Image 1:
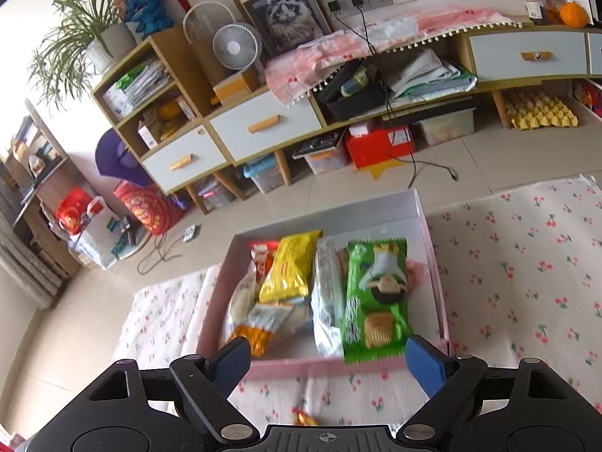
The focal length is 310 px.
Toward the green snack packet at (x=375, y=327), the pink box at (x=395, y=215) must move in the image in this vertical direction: down.
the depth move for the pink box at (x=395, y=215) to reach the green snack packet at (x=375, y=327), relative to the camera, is closer
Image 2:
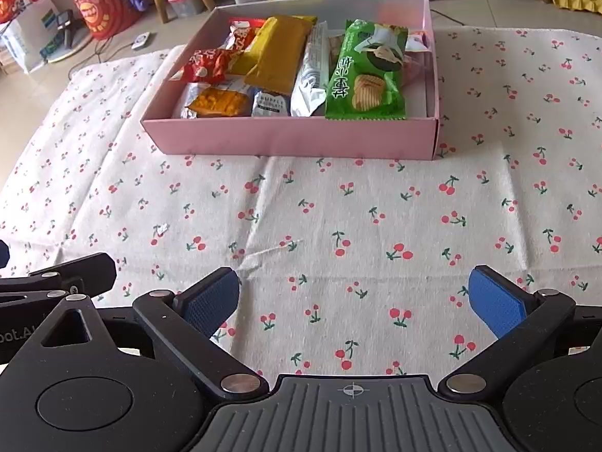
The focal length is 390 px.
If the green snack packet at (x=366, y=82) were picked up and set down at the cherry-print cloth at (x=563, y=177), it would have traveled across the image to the right.
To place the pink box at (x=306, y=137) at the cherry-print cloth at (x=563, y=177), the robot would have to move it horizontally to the right in the image.
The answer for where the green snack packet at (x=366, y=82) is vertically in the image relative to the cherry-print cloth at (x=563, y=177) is up.
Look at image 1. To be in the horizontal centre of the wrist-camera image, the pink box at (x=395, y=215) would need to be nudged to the left.
